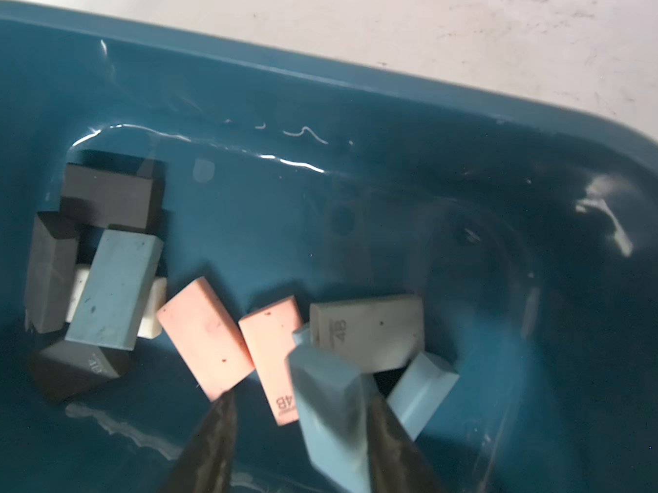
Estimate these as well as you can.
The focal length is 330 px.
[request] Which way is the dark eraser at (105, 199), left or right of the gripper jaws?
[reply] left
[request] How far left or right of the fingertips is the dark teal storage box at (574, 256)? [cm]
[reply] 9.1 centimetres to the right
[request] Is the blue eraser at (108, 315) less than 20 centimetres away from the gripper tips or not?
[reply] yes
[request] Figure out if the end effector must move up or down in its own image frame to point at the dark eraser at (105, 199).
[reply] up
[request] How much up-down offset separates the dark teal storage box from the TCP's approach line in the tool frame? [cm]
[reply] 3.1 centimetres up
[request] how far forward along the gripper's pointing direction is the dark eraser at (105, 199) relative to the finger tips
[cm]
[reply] 7.3 centimetres
